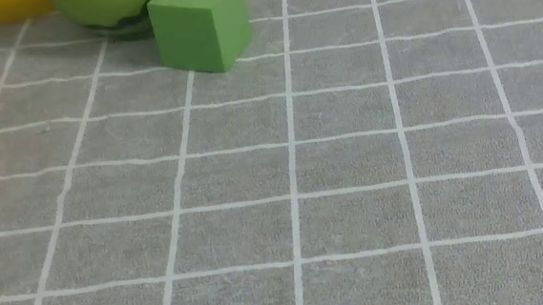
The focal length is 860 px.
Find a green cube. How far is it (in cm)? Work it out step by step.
Position in the image: (198, 7)
Edge pixels: (151, 22), (249, 22)
Apparent size = 249 - 151 = 98 px
Physical size ≈ 4.9 cm
Distance from the camera = focal length · physical size / apparent size = 860 · 4.9 / 98 = 43.0 cm
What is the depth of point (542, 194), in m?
0.337
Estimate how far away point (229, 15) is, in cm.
42.3
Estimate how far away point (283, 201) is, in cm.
35.0
